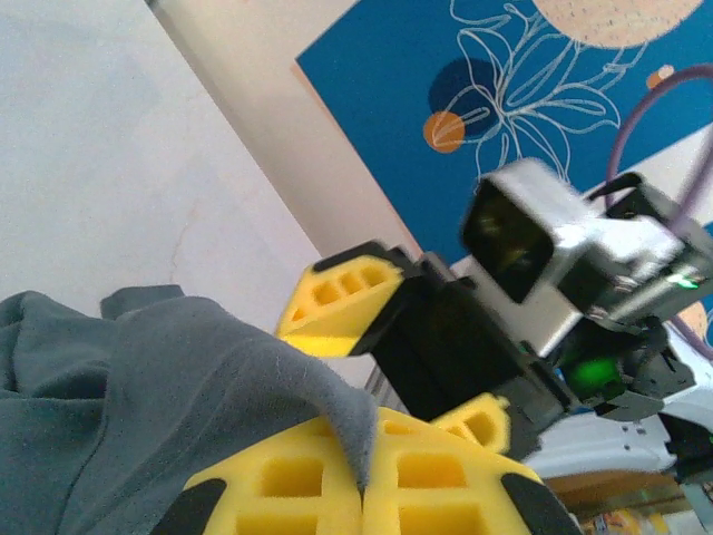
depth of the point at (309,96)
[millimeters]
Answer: 700
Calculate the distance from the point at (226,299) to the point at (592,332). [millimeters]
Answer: 375
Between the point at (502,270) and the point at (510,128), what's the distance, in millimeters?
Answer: 527
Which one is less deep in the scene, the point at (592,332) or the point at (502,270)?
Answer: point at (502,270)
